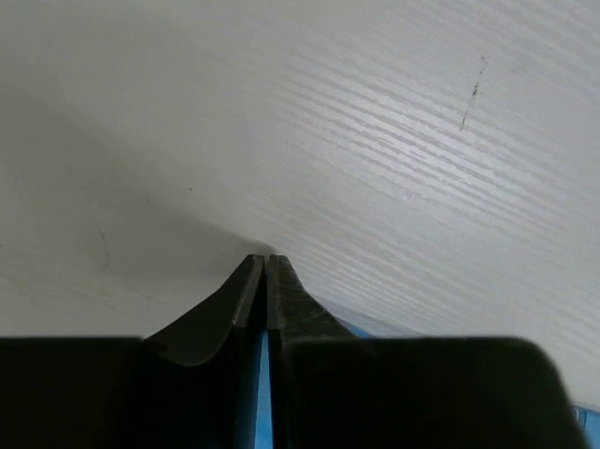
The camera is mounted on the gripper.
Question: What distance separates point (85, 292) from the camera?
Answer: Looking through the camera, point (85, 292) is about 141mm away.

Question: How far back from the lens is point (24, 165)?
Answer: Relative to the camera, point (24, 165) sits at a depth of 128mm.

Question: Can you estimate how far point (85, 292) is from point (412, 281)?
Answer: The distance of point (412, 281) from point (85, 292) is about 112mm.

